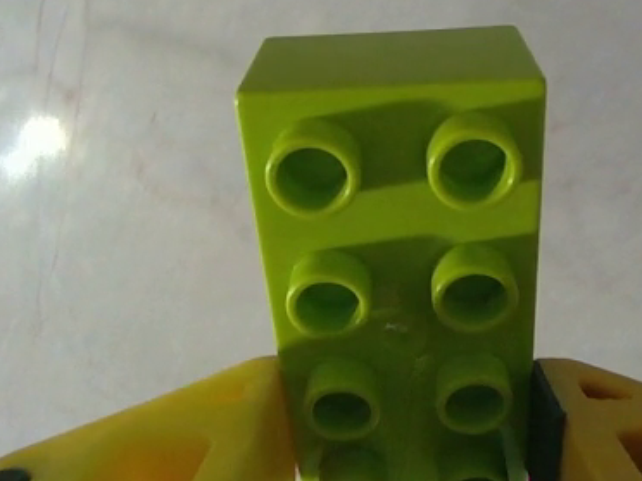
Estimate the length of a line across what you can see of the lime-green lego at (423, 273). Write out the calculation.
True span ≈ 3.1 cm
Edge pixels: (268, 282), (536, 268)
Span in the image = √((536 − 268)² + (282 − 268)²) = 268 px
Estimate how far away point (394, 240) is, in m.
0.075
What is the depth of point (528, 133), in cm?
7.1
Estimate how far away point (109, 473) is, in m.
0.067
